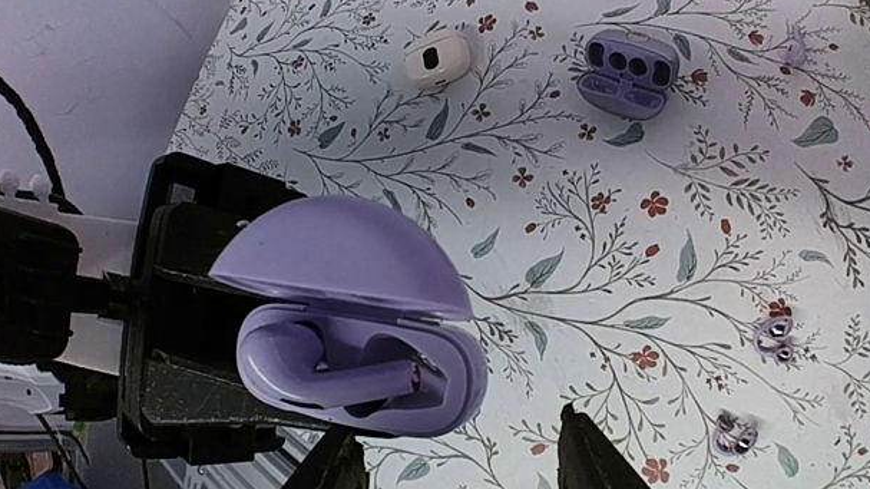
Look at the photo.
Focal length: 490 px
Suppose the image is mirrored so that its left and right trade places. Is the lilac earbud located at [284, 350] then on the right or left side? right
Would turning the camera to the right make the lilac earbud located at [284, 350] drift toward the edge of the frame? yes
